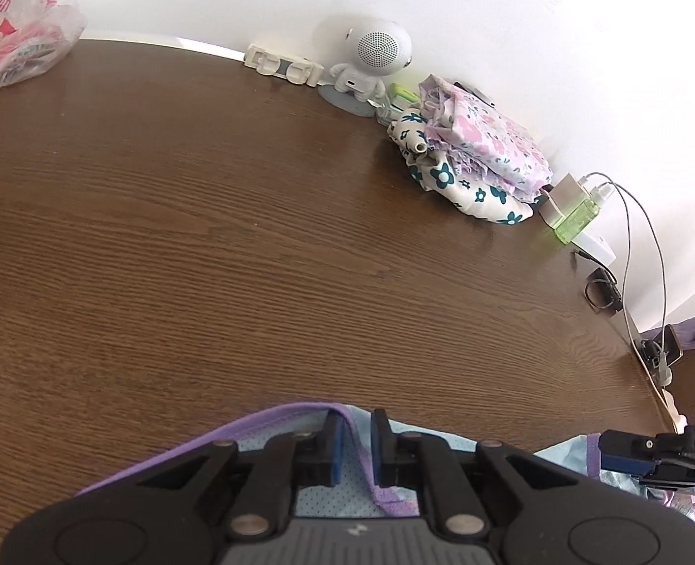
hey which is further back, the brown wooden table located at column 260, row 251 or the spot at column 570, row 275
Reply in plain English.
Comparing the brown wooden table located at column 260, row 251 with the spot at column 570, row 275, the object at greater depth is the spot at column 570, row 275.
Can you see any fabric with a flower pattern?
Yes, there is folded flower-patterned fabric near the wall.
Quick one: the green bottle located at column 580, row 211 nearer the lens than the white robot-shaped speaker located at column 374, row 59?
No.
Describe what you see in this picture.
You are looking over a dark brown wooden surface with a white robot-like figure, folded floral fabric, a green bottle and some cables along the wall, and purple-edged light blue fabric near your black gripper.
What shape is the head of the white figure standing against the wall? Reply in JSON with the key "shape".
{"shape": "round"}
